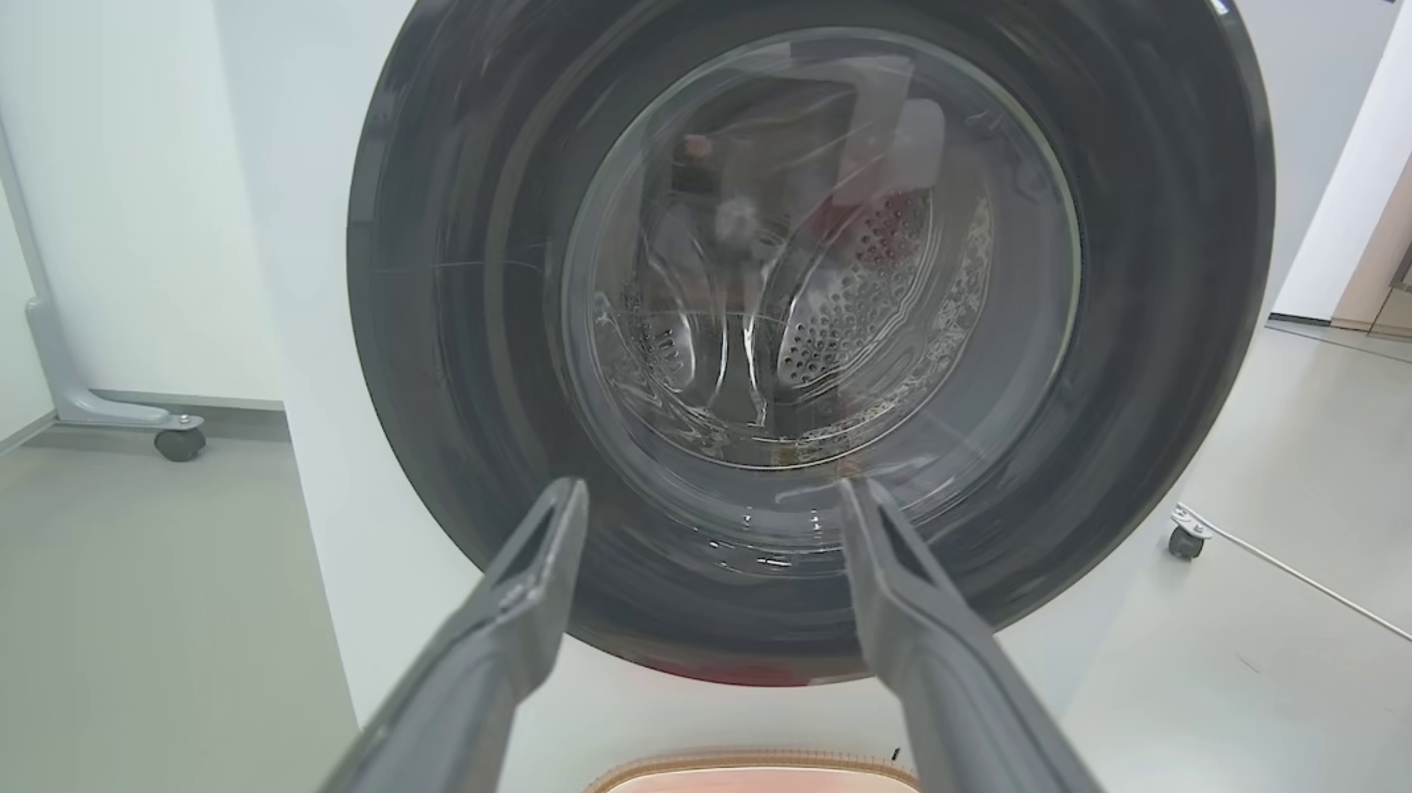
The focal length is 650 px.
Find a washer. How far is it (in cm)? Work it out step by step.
Pixel: (733, 239)
Edge pixels: (290, 394), (1232, 376)
Span in the image = √((1232 - 290)² + (394 - 376)²) = 942 px
Actual span ≈ 56.2 cm
Distance from the camera = focal length · actual span / span in the image = 650 · 56.2 / 942 = 38.8 cm
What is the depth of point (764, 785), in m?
0.514
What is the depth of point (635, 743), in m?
0.552
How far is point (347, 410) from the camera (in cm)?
37.4
